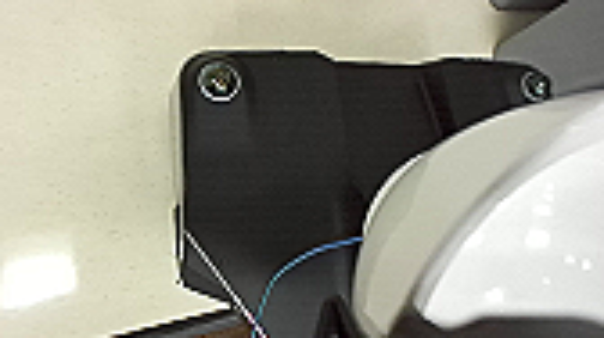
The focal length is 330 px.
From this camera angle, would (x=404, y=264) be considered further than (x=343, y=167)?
No

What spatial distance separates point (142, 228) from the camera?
669mm

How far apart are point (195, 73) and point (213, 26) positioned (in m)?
0.380

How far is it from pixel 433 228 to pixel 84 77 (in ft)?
2.513

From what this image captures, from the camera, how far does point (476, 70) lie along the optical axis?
0.566 metres

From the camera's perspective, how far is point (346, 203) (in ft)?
1.404

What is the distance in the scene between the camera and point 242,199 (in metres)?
0.410

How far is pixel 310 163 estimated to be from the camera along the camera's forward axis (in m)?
0.438

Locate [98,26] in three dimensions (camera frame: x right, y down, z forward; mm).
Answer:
(-431, -303, 693)

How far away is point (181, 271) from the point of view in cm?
43.5

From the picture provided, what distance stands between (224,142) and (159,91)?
0.373 m

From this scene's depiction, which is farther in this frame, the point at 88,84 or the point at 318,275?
the point at 88,84

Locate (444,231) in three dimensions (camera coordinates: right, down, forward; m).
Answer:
(0.066, 0.029, 0.151)

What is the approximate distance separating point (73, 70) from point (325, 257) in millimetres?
652

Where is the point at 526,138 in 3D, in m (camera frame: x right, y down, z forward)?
(0.106, -0.015, 0.154)

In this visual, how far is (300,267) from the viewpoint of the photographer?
0.395 metres

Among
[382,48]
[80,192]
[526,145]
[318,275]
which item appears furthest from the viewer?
[382,48]

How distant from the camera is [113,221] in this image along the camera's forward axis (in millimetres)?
660

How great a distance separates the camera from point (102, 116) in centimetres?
67.8

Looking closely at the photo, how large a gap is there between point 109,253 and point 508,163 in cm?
71.5

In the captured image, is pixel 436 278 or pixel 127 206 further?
pixel 127 206

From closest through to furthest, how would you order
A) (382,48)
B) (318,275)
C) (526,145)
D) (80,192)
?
(526,145), (318,275), (80,192), (382,48)

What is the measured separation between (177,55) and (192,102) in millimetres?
363
